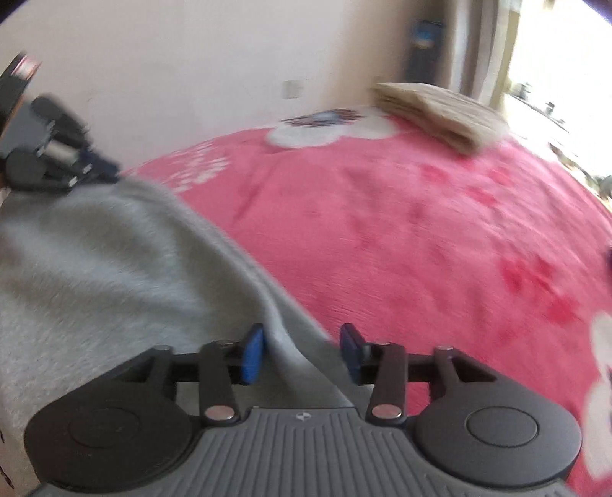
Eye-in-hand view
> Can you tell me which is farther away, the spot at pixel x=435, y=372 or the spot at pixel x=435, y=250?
spot at pixel x=435, y=250
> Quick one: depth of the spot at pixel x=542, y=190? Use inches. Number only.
13.3
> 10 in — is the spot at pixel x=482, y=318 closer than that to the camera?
Yep
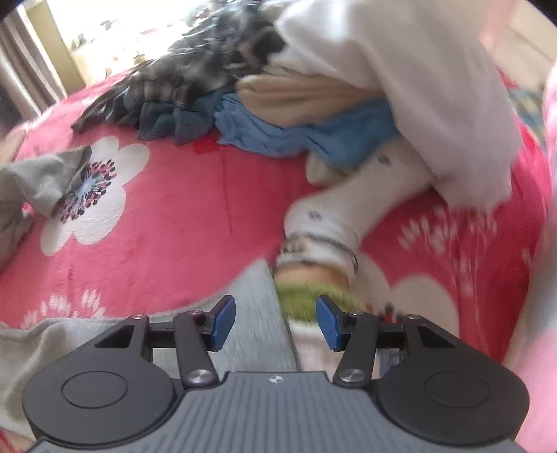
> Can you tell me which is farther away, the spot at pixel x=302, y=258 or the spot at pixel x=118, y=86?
spot at pixel x=118, y=86
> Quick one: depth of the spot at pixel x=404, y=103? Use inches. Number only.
7.4
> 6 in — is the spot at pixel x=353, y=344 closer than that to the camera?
Yep
